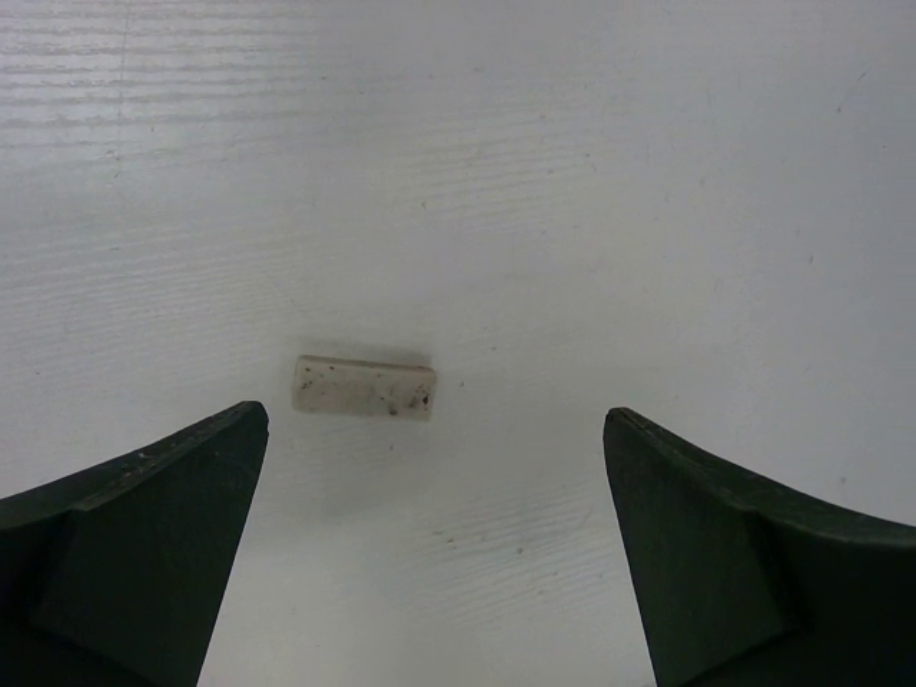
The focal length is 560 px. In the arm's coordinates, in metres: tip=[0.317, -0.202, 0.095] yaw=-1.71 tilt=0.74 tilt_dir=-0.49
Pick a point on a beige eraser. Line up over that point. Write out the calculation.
Beige eraser: pixel (345, 387)
Where the gripper would land: (383, 362)
Offset right in the picture ~ -0.015 m
Offset up in the picture ~ -0.009 m
Picture right, in the arm's axes = (cos(yaw), sin(yaw)) = (cos(-1.71), sin(-1.71)) = (-0.139, -0.990)
Picture up, in the arm's axes = (-sin(yaw), cos(yaw)) = (0.990, -0.139)
Move = offset right * picture right + offset up * picture up = -0.015 * (-0.139, -0.990) + (-0.009) * (0.990, -0.139) = (-0.007, 0.016) m
New position = tip + move = (0.317, -0.202) + (-0.007, 0.016) = (0.310, -0.186) m
Length of the move = sqrt((-0.007)**2 + 0.016**2) = 0.017 m
Already lined up (within 0.02 m)? 0.017 < 0.02, so yes
